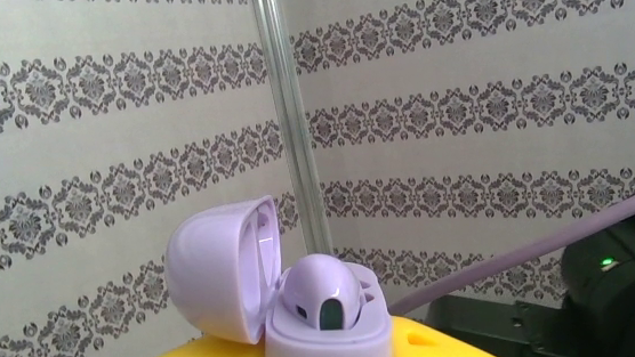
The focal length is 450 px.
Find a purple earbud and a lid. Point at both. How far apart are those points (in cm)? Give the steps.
Purple earbud: at (321, 290), depth ≈ 6.7 cm
Lid: at (224, 252), depth ≈ 6.5 cm
Gap across the image ≈ 1.5 cm
Depth gap = 6.7 - 6.5 = 0.2 cm
Total distance = √(gap across the image² + depth gap²) = √(1.5² + 0.2²) = 1.5 cm
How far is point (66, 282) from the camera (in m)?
0.504
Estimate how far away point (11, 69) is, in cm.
46.8
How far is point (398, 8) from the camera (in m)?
0.669
